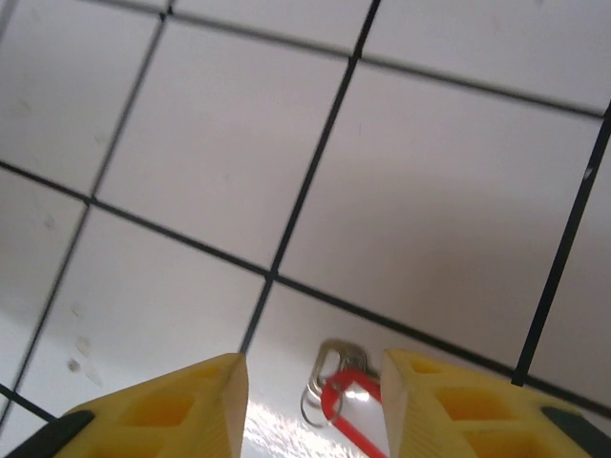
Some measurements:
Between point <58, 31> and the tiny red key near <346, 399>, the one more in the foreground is the tiny red key near <346, 399>.
